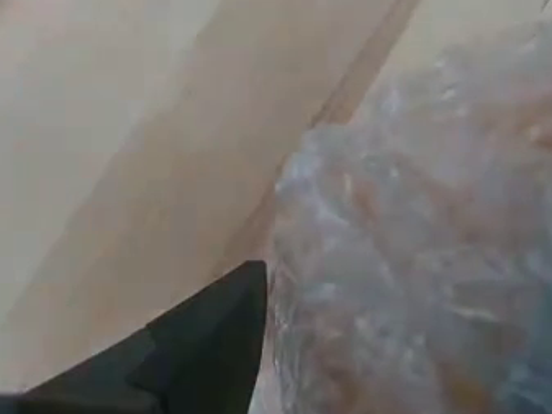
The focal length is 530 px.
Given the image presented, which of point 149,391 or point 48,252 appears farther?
point 48,252

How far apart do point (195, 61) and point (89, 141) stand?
3.1cm

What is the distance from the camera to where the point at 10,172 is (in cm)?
12.0

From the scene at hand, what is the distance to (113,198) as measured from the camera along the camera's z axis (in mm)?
126

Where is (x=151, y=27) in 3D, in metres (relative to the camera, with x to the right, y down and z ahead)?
(-0.029, -0.042, 0.127)

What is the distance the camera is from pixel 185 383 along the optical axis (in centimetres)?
6.4

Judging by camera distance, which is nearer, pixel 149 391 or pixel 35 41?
pixel 149 391

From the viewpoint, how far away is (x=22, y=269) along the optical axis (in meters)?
0.122

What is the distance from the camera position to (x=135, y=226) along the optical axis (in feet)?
0.417

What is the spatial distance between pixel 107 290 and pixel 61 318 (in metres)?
0.011

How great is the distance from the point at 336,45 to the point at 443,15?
3.4cm

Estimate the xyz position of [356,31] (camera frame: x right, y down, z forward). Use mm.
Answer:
(22, -47, 139)

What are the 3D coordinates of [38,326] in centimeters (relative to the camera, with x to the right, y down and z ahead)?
(-5.2, 2.6, 12.3)

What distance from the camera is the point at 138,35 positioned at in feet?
0.413

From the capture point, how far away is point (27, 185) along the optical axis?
0.121m

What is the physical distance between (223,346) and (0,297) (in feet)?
0.222

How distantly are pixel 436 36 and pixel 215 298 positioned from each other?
102 mm

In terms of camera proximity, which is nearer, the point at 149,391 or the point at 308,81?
the point at 149,391

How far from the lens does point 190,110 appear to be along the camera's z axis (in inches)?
5.09

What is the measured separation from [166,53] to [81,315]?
63mm

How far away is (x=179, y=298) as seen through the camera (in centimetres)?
13.0
